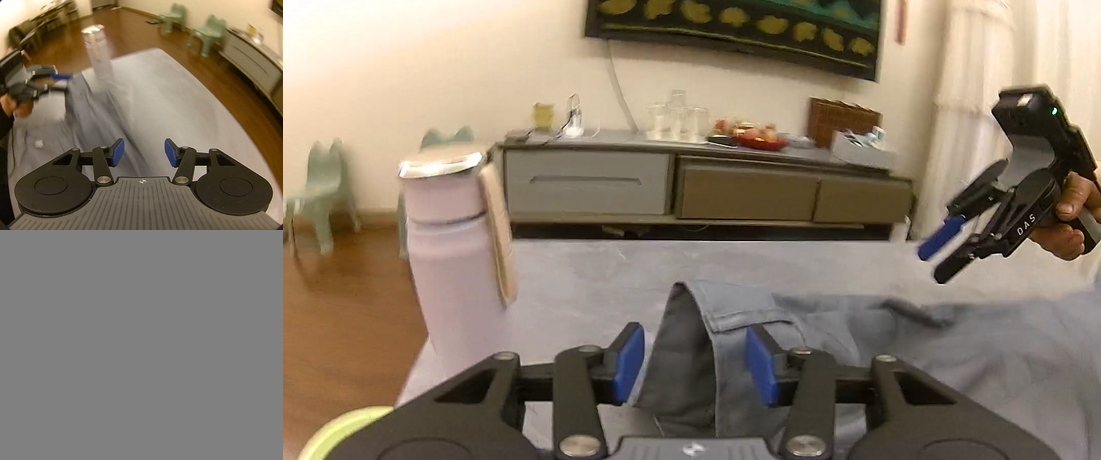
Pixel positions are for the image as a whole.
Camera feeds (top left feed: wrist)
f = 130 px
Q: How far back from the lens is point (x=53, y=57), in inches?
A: 66 in
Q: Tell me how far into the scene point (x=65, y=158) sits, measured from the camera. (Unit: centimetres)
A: 7 cm
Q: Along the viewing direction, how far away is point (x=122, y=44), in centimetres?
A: 165 cm
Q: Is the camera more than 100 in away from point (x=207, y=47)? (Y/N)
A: N
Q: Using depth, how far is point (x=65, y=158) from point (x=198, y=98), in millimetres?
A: 355 mm
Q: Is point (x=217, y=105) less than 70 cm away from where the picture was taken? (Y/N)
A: Y
